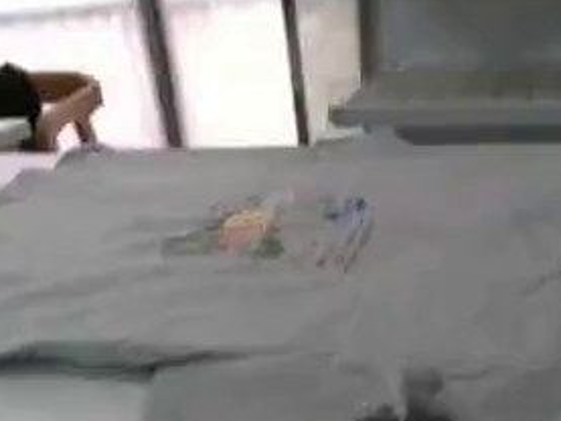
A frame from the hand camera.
In terms of distance to the camera, between point (x=43, y=175) and point (x=505, y=379) the larger belongs to point (x=43, y=175).
Point (x=15, y=389) is at a depth of three hundred forty-six millimetres.
From the lens, point (x=464, y=112) is about one thousand one hundred sixty-five millimetres away.
Looking through the camera, point (x=53, y=124) is about one thousand six hundred eighty-two millimetres away.
As far as I can tell, point (x=1, y=7) is two thousand two hundred seventy millimetres from the camera.
